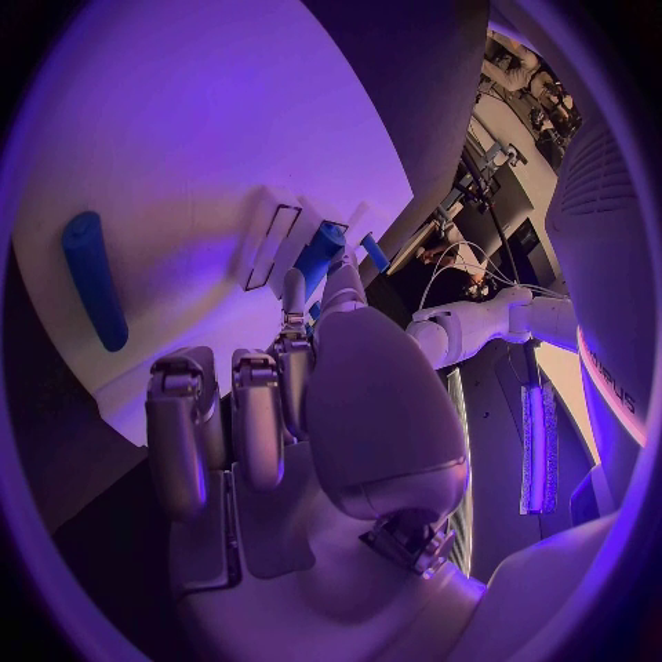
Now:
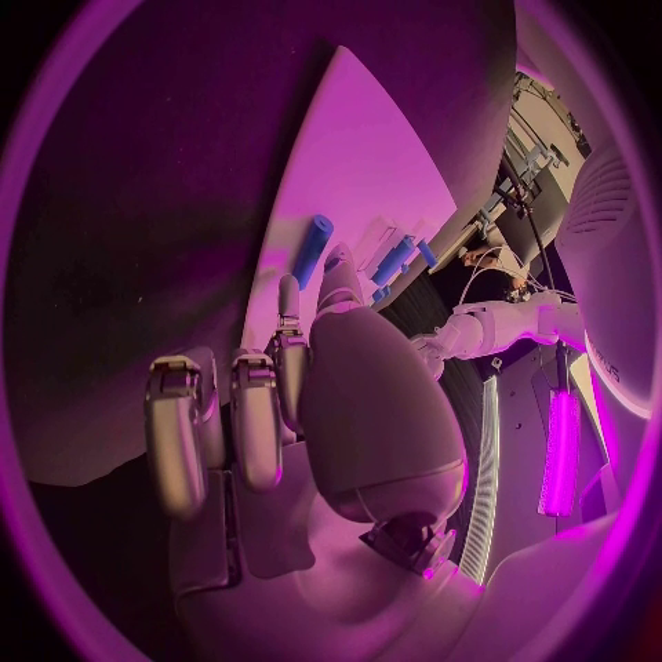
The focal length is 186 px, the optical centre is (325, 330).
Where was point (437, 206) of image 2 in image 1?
[386, 186]
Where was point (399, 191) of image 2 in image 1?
[299, 138]
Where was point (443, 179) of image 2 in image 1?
[391, 140]
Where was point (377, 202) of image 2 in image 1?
[245, 158]
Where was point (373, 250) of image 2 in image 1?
[264, 252]
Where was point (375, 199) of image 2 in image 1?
[239, 152]
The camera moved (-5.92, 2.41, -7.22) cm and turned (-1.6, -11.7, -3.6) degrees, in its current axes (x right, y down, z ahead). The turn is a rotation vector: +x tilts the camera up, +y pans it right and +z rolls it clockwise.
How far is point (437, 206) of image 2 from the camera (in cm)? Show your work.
In image 1: (386, 186)
Lens distortion: too large to triangulate
Depth by eye: about 22.0 cm
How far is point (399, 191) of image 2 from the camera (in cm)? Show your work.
In image 1: (299, 138)
Lens distortion: too large to triangulate
Depth by eye: about 14.1 cm
